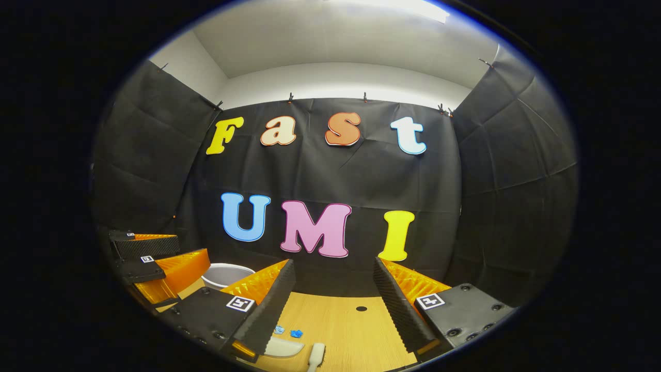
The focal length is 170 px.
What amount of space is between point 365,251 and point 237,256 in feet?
2.42

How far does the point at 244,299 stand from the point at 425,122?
1.21 metres

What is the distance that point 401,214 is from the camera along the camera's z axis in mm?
803

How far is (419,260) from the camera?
765 millimetres

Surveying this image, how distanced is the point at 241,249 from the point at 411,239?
951 mm

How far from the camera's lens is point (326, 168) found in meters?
0.86

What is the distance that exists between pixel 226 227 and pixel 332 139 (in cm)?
84.9

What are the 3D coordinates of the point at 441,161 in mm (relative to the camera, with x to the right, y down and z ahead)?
(666, -267, 797)

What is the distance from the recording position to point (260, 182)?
0.90 meters

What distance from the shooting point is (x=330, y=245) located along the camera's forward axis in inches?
32.29

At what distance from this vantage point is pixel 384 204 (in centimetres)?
81.4

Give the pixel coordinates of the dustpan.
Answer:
[283, 348]

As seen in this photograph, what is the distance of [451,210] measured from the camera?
0.76 m

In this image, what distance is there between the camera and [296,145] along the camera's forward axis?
886 millimetres

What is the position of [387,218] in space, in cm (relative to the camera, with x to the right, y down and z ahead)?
(30.5, 9.0, 80.7)
